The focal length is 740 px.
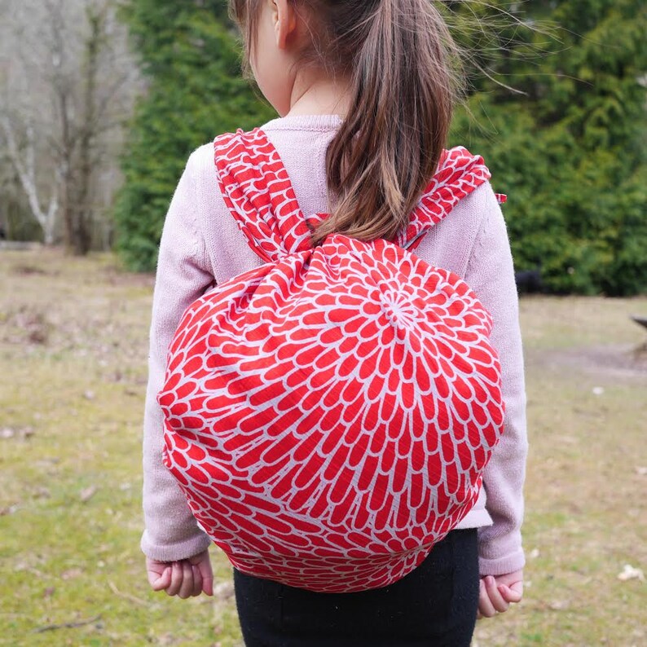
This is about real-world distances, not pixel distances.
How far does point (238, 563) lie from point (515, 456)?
54cm

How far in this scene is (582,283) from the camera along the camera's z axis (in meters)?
15.3

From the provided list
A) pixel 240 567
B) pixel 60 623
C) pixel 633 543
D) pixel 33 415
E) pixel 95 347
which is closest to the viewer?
pixel 240 567

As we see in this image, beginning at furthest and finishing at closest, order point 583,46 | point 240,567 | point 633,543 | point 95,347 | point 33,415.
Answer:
point 583,46 > point 95,347 > point 33,415 > point 633,543 > point 240,567

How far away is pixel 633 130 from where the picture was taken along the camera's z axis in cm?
1510

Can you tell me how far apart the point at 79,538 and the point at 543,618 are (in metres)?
2.24

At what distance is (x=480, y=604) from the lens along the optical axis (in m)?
1.45

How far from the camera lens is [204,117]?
14.3m

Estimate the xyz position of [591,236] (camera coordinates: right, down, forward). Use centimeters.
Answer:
(555, -180, 1542)

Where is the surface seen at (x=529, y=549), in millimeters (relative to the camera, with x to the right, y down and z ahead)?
(1066, 1171, 3854)

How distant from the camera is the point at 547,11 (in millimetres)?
14805

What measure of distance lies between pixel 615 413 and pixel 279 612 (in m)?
5.78

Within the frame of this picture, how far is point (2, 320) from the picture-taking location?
30.8 ft

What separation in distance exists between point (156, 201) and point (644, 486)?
38.3 ft

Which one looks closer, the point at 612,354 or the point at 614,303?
the point at 612,354

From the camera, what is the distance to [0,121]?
2562cm

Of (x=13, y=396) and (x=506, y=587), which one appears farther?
(x=13, y=396)

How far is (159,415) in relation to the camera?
1.36 m

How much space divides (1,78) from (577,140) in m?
17.0

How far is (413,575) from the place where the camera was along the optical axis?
4.10ft

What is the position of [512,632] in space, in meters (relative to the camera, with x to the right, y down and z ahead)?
(0.80, 1.31, 3.14)

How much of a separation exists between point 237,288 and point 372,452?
313 mm

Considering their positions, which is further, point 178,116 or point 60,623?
point 178,116
